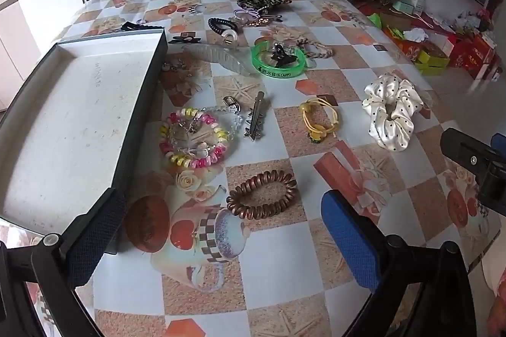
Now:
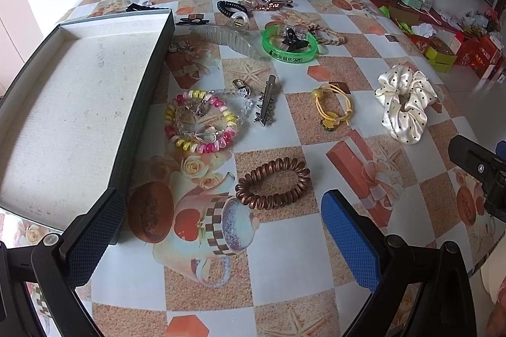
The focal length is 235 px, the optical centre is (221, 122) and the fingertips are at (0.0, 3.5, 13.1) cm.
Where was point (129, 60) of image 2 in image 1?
[125, 79]
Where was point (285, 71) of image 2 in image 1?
[274, 86]
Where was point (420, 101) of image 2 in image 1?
[406, 110]
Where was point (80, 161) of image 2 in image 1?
[80, 177]
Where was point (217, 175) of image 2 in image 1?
[209, 188]
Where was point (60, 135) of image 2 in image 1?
[60, 153]
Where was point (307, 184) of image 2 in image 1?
[295, 194]
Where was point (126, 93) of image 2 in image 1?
[122, 111]
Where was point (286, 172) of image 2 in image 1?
[275, 183]
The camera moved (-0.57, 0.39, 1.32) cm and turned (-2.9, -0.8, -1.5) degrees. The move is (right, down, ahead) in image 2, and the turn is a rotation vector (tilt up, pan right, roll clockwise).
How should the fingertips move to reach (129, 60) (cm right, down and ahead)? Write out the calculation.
Match in image 1: (125, 79)
Lens distortion: small
Corrected for the turn = (125, 79) rotated by (2.9, 0.8, 1.5) degrees = (129, 64)
Disparity in y = 64 − 60 = 4 px, too small to triangulate
Depth ≈ 27.7 cm
Right of the camera ≈ -11.8 cm
Down from the camera ≈ -7.9 cm
From the fingertips = (right, down, depth) − fingertips = (-11.8, -7.9, 27.7) − (0.0, 3.5, 13.1) = (-11.8, -11.4, 14.6) cm
Between the fingers? no
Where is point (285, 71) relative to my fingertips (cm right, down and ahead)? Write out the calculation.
Match in image 1: (274, 86)
Lens distortion: small
Corrected for the turn = (274, 86) rotated by (2.9, 0.8, 1.5) degrees = (279, 75)
Disparity in x = 279 − 285 = -6 px, too small to triangulate
Depth ≈ 27.2 cm
Right of the camera ≈ 7.7 cm
Down from the camera ≈ -6.2 cm
From the fingertips = (right, down, depth) − fingertips = (7.7, -6.2, 27.2) − (0.0, 3.5, 13.1) = (7.7, -9.7, 14.1) cm
Between the fingers? no
